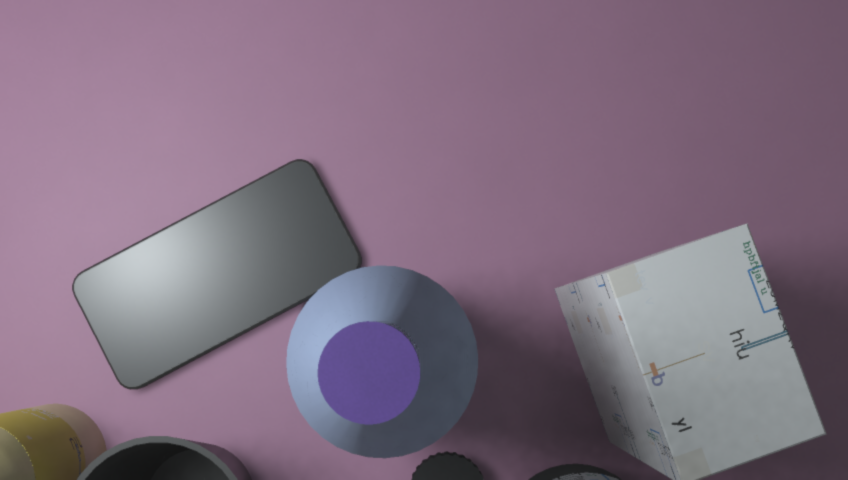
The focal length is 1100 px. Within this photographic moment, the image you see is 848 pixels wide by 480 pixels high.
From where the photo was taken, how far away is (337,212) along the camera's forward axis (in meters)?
0.621

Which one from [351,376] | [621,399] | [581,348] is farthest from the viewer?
[581,348]

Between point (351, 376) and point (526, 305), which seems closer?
point (351, 376)

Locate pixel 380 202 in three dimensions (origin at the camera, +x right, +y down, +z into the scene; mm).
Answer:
(-25, -21, 629)

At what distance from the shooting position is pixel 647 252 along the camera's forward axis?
62.7cm

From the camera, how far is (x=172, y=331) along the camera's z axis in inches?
24.19

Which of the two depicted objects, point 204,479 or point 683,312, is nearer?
point 683,312

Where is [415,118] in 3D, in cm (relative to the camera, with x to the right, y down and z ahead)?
(-0.5, -7.0, 63.3)

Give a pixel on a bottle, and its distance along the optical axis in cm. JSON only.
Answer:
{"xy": [382, 361], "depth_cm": 32.2}

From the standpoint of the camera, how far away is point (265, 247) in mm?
618

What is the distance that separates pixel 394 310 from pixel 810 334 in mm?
323

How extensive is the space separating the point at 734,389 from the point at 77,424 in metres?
0.345

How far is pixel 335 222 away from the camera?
0.620m

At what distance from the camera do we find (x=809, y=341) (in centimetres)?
62.3

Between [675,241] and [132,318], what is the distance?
30.9 centimetres

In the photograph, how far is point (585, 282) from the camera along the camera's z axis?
1.671 feet

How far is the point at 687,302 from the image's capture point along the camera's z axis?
1.475 ft
